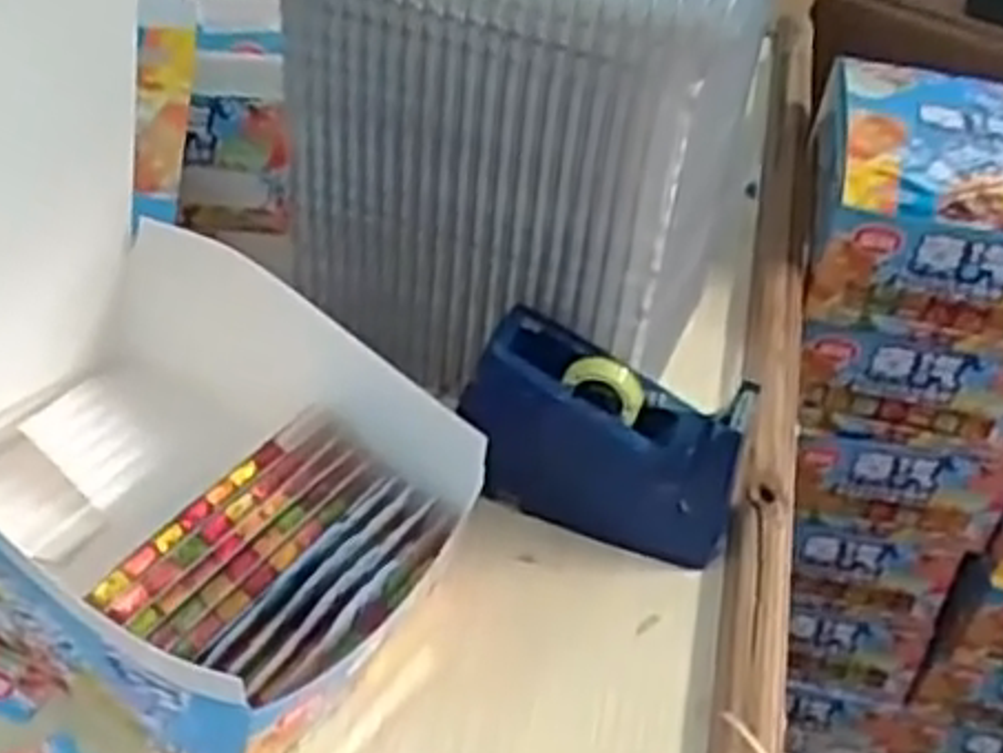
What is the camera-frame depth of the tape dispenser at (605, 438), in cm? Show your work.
Opposite edges: (459, 398), (734, 494)
Actual span parallel to the image plane ≈ 14.0 cm
Span in pixels = √((734 - 459)² + (494 - 398)²) = 291 px
Focal length ≈ 1240 px
Depth = focal length × actual span / span in pixels = 1240 × 14.0 / 291 = 59.7 cm
